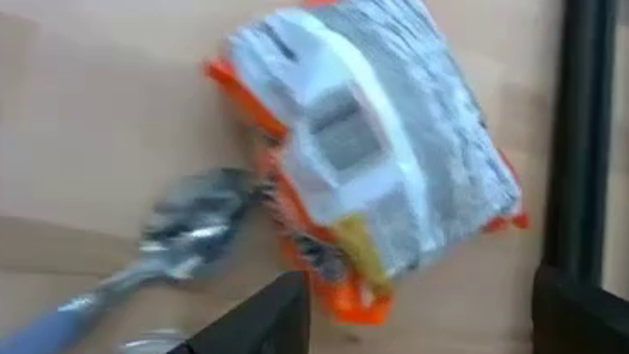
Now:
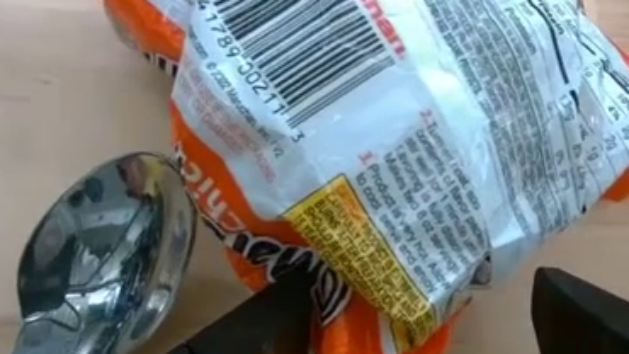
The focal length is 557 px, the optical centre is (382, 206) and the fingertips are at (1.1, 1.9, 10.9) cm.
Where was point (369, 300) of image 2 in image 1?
[360, 271]
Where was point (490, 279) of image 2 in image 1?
[417, 267]
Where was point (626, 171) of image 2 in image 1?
[493, 217]
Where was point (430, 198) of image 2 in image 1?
[395, 223]
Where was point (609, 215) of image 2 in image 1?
[481, 240]
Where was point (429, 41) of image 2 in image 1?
[404, 146]
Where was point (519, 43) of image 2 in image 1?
[446, 149]
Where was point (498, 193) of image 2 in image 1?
[427, 224]
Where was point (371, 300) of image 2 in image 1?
[360, 271]
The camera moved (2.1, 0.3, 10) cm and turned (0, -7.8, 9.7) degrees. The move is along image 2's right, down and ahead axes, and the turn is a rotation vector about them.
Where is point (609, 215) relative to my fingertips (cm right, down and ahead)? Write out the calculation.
Same point in image 1: (481, 240)
Lens distortion: small
With the camera's turn undone = (481, 240) rotated by (0, 7.8, -9.7) degrees = (566, 217)
Disparity in x = 566 - 609 = -43 px
Pixels from centre = 566 - 382 = 184 px
Depth = (focal length * move right - pixels from centre * move ahead) / disparity = (557 * 2.1 - 184 * 10) / (-43) = (1169.7 - 1840) / (-43) = -670.3 / (-43) = 15.6 cm
Right of the camera = (x - centre x) * depth / focal length = (609 - 382) * 15.6 / 557 = 6.4 cm
Down from the camera = (y - centre y) * depth / focal length = (215 - 206) * 15.6 / 557 = 0.3 cm
Offset = (right, down, depth) - fingertips = (6.4, 0.3, 15.6) - (1.1, 1.9, 10.9) = (5.3, -1.6, 4.7) cm
Between the fingers? no
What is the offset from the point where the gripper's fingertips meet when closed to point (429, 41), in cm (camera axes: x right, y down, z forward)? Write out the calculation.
Same point in image 1: (404, 146)
Lens distortion: small
With the camera's turn undone = (404, 146) rotated by (0, 7.8, -9.7) degrees = (470, 136)
Disparity in y = 136 - 41 = 95 px
Pixels from centre = 136 - 206 = -70 px
Depth = (focal length * move down - pixels from centre * move ahead) / disparity = (557 * 0.3 - (-70) * 10) / 95 = (167.1 - (-700)) / 95 = 867.1 / 95 = 9.1 cm
Right of the camera = (x - centre x) * depth / focal length = (429 - 382) * 9.1 / 557 = 0.8 cm
Down from the camera = (y - centre y) * depth / focal length = (41 - 206) * 9.1 / 557 = -2.7 cm
Offset = (right, down, depth) - fingertips = (0.8, -2.7, 9.1) - (1.1, 1.9, 10.9) = (-0.3, -4.6, -1.8) cm
Between the fingers? no
